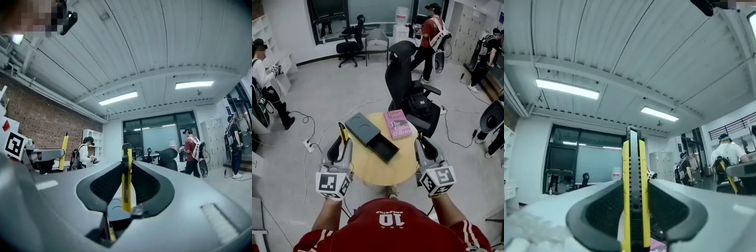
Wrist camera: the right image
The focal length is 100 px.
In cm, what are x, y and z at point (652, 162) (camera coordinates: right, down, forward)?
(83.3, 134.2, 345.1)

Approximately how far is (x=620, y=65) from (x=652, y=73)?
61.6 cm

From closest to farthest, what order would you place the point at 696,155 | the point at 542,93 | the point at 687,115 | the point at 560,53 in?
the point at 560,53
the point at 542,93
the point at 687,115
the point at 696,155

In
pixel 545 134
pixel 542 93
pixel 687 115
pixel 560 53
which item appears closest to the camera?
pixel 560 53

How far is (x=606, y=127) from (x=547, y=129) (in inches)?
74.87

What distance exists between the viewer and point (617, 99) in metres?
2.447

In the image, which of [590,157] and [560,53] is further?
[590,157]

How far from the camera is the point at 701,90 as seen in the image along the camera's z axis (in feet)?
6.682

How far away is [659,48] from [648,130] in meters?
3.147

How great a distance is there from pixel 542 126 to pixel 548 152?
2.633 feet

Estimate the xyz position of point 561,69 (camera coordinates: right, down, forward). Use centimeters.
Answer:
(-113.7, -94.2, 134.5)

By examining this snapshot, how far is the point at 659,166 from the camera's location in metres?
3.243

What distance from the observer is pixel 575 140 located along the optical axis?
3090 mm

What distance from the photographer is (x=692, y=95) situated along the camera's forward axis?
2227 millimetres

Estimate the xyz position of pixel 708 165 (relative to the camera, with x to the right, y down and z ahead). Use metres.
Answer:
(4.688, 2.303, 4.721)

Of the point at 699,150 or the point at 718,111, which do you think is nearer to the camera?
the point at 718,111

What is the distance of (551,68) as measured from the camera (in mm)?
1276

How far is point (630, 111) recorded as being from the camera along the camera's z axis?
2.966 meters

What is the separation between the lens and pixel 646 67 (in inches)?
64.10

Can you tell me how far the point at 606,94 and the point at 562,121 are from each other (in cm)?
183.3

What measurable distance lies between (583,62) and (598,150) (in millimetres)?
2708

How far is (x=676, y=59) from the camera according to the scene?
1.435 metres

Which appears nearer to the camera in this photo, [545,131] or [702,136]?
[545,131]
